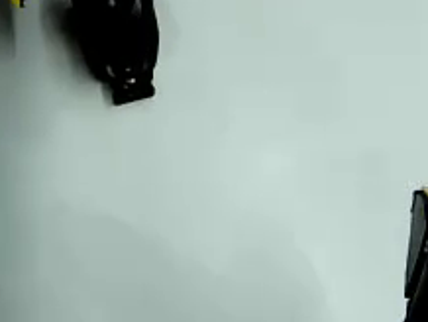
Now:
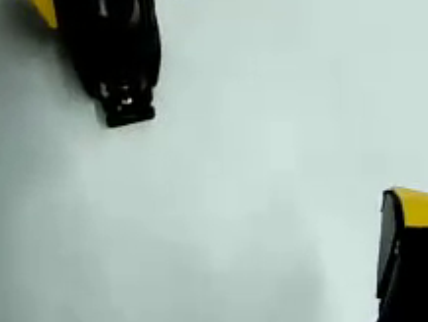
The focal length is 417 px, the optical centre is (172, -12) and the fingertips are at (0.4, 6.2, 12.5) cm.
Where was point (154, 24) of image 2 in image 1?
[153, 16]
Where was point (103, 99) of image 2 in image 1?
[109, 79]
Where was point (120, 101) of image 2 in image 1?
[125, 80]
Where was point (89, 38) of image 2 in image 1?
[96, 24]
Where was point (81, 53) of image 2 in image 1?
[88, 39]
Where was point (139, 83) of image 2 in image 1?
[142, 64]
